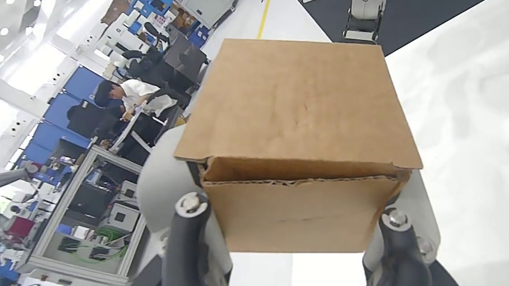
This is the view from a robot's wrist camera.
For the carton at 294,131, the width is 87 millimeters.
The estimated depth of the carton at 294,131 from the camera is 101 millimeters.
